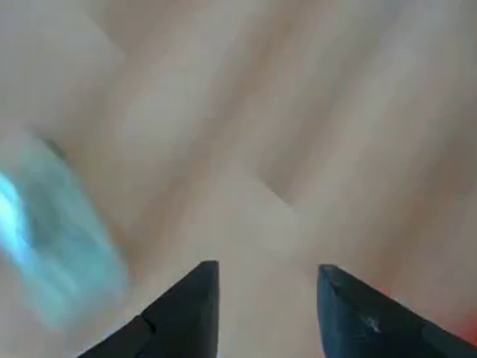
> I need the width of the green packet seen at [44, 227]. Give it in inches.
1.4
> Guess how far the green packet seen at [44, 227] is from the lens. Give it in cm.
15.9
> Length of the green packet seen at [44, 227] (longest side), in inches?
2.7
